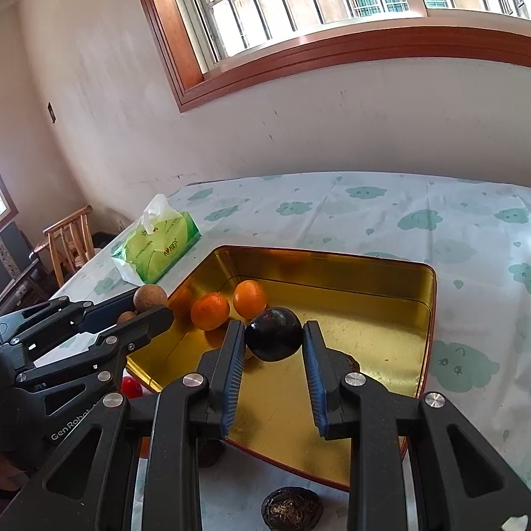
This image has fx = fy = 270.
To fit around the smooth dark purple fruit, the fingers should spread 2.6 centimeters.
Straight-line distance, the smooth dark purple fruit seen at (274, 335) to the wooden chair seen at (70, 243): 142.6 centimeters.
